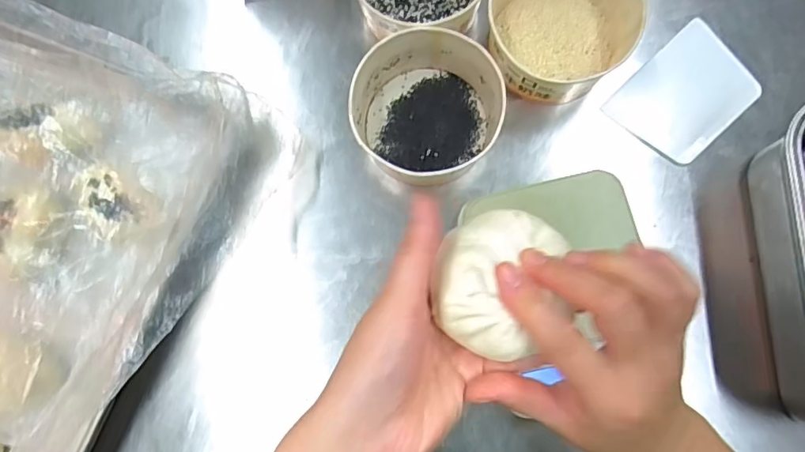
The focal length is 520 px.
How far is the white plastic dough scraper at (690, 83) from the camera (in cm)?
49.8
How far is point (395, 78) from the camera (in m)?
0.44
